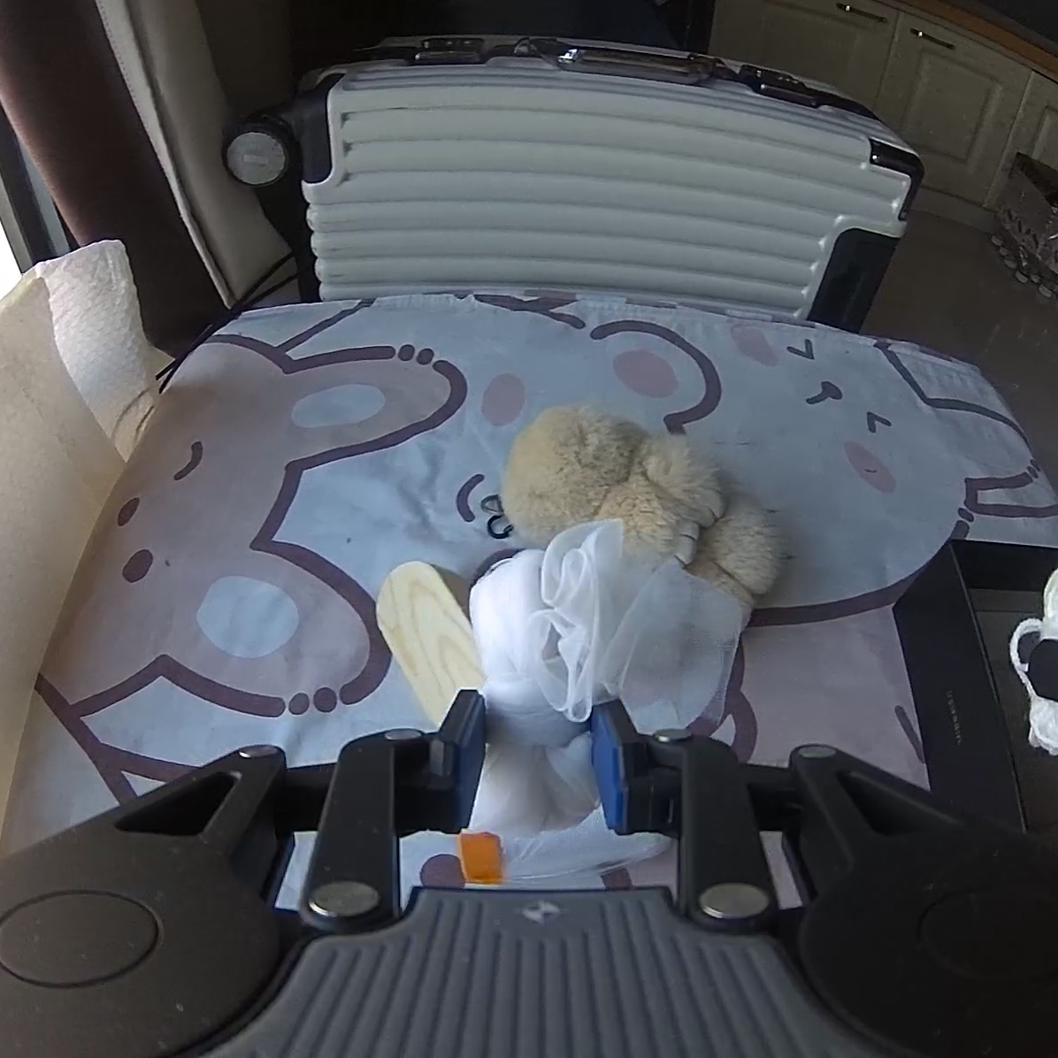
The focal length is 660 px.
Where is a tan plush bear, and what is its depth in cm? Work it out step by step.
Position in the image: (582, 464)
Endpoints: (509, 458), (779, 541)
Span in pixels = sqrt((779 - 509)^2 + (541 - 458)^2) = 282 px
True span ≈ 14.2 cm
Depth = focal length * true span / span in pixels = 660 * 14.2 / 282 = 33.2 cm
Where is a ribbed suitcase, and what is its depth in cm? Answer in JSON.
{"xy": [538, 165], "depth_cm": 41.0}
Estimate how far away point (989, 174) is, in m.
1.025
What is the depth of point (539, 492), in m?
0.321
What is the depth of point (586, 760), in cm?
15.0
